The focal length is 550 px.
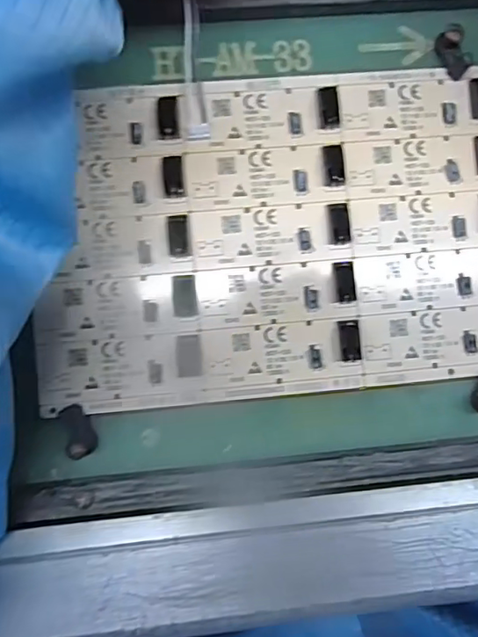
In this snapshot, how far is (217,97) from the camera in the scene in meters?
0.226

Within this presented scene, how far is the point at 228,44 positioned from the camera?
226 mm

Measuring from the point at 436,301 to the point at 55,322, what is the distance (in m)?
0.157

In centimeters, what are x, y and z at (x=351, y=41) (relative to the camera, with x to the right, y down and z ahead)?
(4.8, -11.8, 22.4)

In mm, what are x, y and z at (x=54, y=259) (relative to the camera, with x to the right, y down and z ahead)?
(-59, -20, 184)

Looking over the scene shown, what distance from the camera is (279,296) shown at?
0.226m

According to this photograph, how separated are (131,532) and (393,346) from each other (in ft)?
0.422

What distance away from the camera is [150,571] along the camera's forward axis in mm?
223

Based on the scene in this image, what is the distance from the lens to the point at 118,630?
0.722 feet

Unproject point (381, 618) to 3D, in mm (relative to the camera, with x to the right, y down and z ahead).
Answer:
(72, 149, 274)

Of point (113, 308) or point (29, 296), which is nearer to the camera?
point (29, 296)

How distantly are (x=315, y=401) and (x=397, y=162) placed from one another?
0.106m

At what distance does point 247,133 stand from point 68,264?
9.0 centimetres

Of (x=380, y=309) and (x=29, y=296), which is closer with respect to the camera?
(x=29, y=296)

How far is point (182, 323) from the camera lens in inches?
8.93

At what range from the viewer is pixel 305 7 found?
217mm

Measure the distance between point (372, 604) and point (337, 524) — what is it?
33 millimetres

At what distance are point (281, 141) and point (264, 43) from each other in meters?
0.042

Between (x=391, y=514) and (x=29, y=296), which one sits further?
(x=391, y=514)

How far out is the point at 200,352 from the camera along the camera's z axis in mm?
228

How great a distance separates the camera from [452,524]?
21.8 cm
